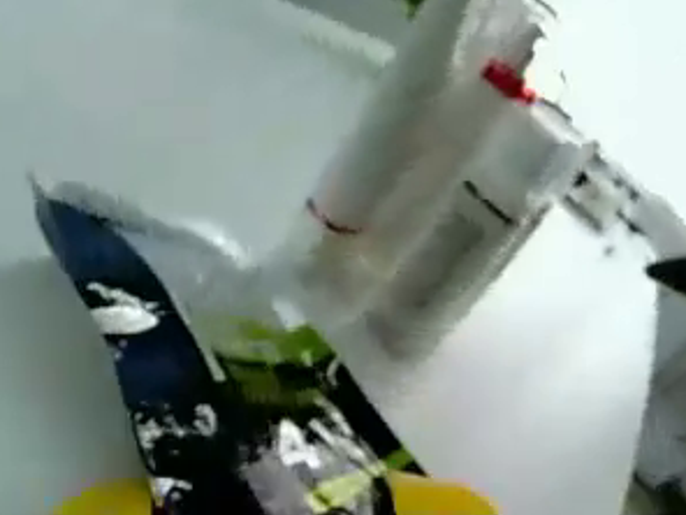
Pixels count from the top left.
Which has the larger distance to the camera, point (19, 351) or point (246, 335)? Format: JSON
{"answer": "point (246, 335)"}
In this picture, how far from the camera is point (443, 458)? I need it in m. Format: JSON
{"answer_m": 0.185}
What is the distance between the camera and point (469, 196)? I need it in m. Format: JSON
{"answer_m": 0.187}
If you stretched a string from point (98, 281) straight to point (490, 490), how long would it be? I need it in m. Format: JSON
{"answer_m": 0.169}
